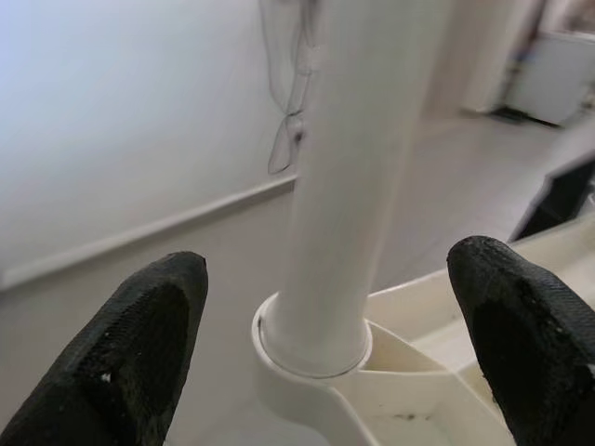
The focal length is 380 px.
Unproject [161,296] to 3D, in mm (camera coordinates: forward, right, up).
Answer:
(74, -28, -16)

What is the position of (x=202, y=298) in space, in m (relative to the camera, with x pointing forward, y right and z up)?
(0.094, -0.025, -0.020)

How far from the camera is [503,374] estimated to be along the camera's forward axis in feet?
0.246

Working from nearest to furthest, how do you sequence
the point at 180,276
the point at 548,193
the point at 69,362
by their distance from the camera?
the point at 69,362
the point at 180,276
the point at 548,193

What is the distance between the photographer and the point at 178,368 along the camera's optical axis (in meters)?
0.078

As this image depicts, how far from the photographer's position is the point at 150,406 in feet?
0.221

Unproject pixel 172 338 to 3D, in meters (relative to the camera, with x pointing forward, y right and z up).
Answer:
(0.076, -0.026, -0.025)

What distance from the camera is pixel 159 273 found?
8.0cm

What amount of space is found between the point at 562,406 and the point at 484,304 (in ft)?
0.079

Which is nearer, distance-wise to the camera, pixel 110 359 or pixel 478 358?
pixel 110 359

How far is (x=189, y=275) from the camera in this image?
8.6 cm

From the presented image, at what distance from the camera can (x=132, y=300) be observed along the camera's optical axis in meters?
0.070

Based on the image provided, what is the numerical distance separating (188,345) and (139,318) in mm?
20

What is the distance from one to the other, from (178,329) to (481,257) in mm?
69

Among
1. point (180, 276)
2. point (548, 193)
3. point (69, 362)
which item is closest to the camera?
point (69, 362)

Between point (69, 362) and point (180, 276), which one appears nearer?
point (69, 362)

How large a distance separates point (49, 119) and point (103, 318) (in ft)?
3.257

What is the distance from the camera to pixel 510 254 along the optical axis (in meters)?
0.084

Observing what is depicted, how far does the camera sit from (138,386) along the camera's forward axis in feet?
0.212

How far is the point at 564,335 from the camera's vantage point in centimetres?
6.1

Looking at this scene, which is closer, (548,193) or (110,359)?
(110,359)
